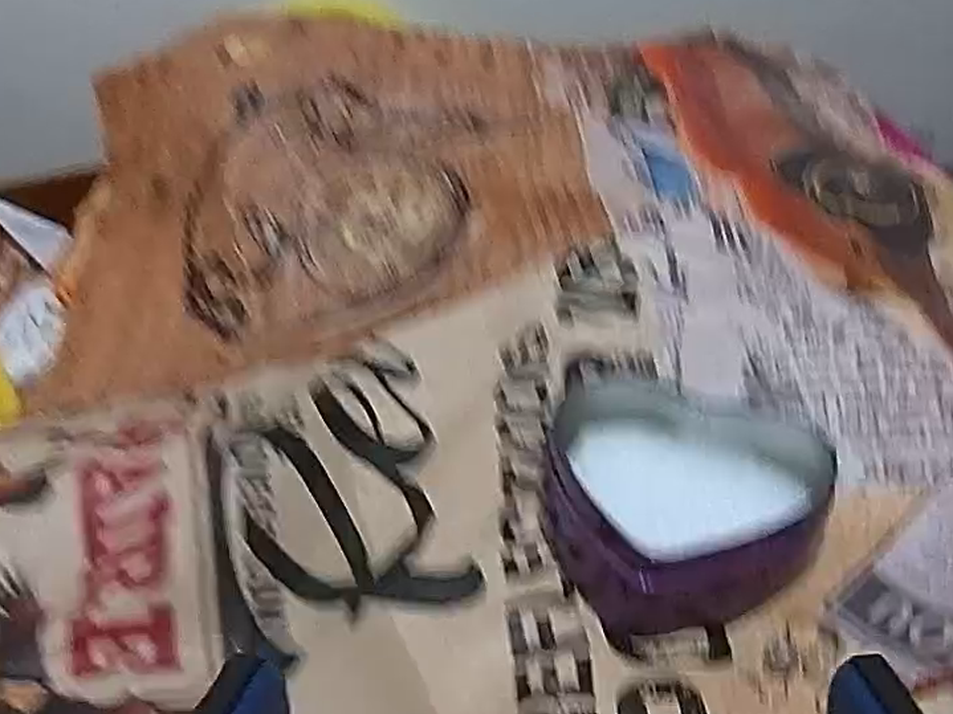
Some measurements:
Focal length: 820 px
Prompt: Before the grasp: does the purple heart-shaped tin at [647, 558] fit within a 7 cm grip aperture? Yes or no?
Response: No

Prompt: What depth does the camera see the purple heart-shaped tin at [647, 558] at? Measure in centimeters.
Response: Roughly 22.5 cm

